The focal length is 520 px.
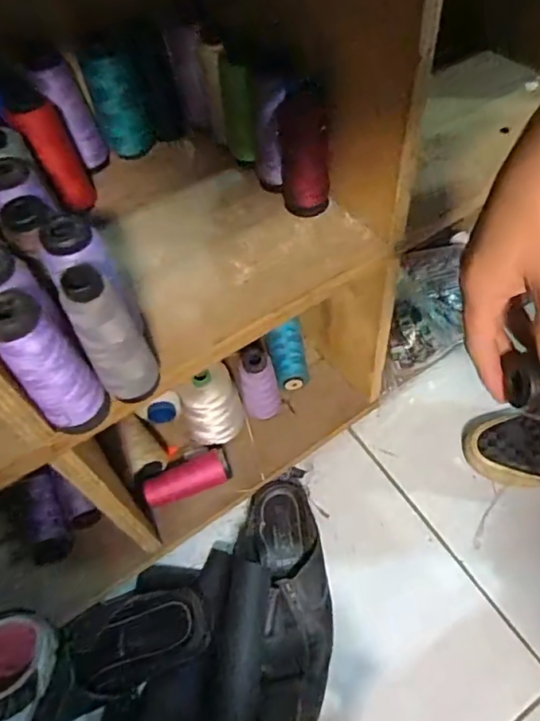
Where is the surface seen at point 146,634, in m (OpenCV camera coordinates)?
(-0.142, 0.315, 0.604)

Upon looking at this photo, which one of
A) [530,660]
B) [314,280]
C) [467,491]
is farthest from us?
[467,491]

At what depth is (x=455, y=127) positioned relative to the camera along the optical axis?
22.17 inches

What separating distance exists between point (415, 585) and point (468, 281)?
1.646 feet

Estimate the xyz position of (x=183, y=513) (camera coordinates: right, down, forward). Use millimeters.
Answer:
(-107, 191, 656)

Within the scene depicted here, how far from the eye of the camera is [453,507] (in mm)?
679

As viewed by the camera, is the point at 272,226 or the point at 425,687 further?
the point at 425,687

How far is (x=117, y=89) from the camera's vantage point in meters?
0.520

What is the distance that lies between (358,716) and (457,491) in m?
0.295

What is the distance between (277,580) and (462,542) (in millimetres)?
241

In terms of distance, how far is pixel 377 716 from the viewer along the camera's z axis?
56.9cm

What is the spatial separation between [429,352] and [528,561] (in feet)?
0.986

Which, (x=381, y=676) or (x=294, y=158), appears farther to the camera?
(x=381, y=676)

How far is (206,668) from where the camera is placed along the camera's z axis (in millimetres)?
575

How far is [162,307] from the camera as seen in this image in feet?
1.474

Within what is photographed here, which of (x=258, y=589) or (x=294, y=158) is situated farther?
(x=258, y=589)

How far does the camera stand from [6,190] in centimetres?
37.6

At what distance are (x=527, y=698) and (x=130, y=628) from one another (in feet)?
1.486

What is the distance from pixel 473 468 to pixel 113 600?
1.629ft

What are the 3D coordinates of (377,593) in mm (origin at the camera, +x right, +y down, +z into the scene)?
(140, 299, 660)

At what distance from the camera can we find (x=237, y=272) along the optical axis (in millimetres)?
473

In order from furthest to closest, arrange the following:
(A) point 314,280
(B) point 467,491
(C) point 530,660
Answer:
(B) point 467,491 > (C) point 530,660 > (A) point 314,280

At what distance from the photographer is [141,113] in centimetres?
54.8
